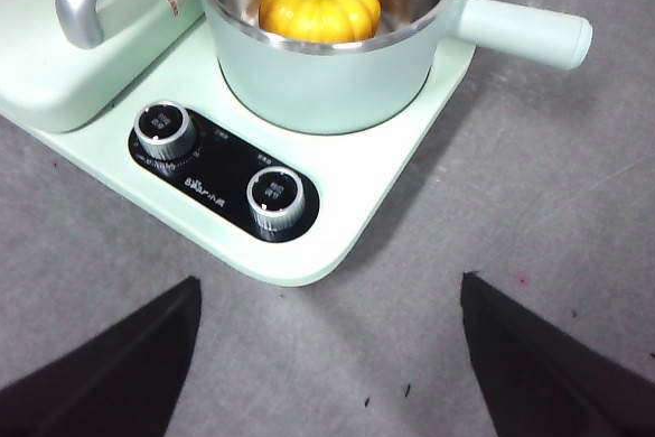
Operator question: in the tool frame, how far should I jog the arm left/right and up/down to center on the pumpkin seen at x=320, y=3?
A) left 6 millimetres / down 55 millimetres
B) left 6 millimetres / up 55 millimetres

B) left 6 millimetres / up 55 millimetres

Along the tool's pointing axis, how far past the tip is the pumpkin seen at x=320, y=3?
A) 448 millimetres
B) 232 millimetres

B) 232 millimetres

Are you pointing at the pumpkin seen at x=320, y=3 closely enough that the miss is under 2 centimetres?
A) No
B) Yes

A) No

